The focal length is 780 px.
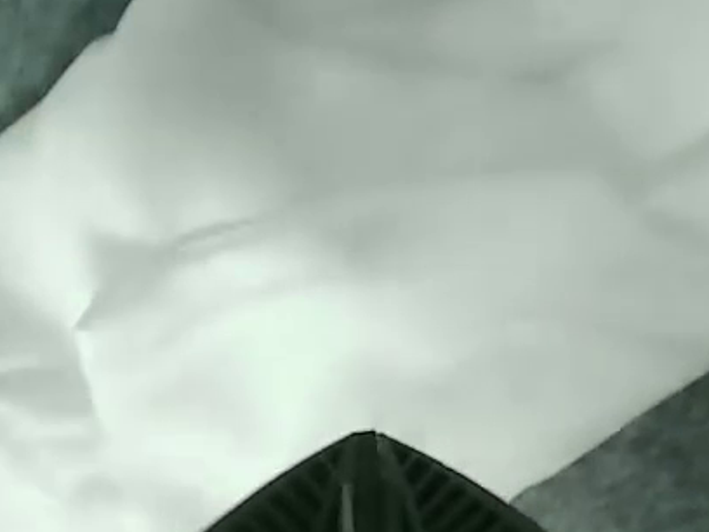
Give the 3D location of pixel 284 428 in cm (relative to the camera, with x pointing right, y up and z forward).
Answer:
(-1.6, -3.6, 17.6)

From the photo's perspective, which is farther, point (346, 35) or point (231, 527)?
point (346, 35)

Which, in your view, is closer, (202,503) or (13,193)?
(13,193)

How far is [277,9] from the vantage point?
0.144 meters

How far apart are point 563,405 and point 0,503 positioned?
0.429ft

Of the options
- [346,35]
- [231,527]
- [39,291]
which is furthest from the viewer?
[39,291]

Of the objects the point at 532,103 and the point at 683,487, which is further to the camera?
the point at 683,487

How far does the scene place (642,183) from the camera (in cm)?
15.2

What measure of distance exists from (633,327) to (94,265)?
112mm

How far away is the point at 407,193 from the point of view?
155 millimetres

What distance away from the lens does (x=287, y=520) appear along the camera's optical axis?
0.351 ft

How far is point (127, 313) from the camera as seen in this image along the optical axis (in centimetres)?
16.6

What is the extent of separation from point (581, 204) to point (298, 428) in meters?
0.079

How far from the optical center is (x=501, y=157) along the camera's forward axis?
0.497ft

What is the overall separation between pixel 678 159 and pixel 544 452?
0.072 metres

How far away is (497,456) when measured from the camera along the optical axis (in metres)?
0.177

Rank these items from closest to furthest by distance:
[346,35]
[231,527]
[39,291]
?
1. [231,527]
2. [346,35]
3. [39,291]

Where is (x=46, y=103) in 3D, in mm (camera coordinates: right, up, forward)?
(-56, 29, 151)

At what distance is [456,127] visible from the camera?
5.90 inches

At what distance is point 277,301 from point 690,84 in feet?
0.299

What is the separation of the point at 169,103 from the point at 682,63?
0.095m

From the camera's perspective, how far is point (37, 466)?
0.181 meters

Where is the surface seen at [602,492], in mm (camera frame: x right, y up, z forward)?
(59, -54, 180)
